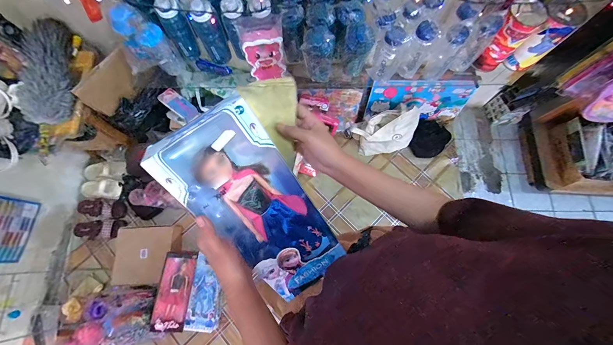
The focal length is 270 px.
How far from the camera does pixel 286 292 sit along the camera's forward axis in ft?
1.461

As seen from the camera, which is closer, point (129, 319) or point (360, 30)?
point (360, 30)

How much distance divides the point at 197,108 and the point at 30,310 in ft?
3.580

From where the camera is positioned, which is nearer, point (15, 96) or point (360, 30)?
point (360, 30)

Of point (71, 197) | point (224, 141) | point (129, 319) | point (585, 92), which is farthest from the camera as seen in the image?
point (71, 197)

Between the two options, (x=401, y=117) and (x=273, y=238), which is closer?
(x=273, y=238)

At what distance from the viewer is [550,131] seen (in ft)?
4.289

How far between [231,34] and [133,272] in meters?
1.118

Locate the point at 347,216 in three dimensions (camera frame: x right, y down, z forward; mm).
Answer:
(209, 227, 1365)

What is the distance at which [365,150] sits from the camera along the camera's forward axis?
55.84 inches

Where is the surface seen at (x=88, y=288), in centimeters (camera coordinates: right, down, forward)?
(-104.3, 55.7, 127.4)

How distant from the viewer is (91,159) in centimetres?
142.5

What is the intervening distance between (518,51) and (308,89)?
76.3cm

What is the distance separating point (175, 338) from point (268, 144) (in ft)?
4.312

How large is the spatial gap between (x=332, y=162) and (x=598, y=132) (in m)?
1.324

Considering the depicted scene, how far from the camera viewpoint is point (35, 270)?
116.6 centimetres

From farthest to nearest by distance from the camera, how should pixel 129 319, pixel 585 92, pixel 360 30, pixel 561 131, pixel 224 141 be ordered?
pixel 561 131 > pixel 129 319 > pixel 585 92 > pixel 360 30 > pixel 224 141

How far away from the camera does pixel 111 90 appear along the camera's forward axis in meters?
1.035

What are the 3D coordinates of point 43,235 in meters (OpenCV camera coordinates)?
(-1.211, 0.291, 1.225)

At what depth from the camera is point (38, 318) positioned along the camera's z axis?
1.147m

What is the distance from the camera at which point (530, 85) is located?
4.210 feet

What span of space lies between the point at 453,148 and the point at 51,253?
2077 millimetres

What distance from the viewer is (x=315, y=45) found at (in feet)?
2.472
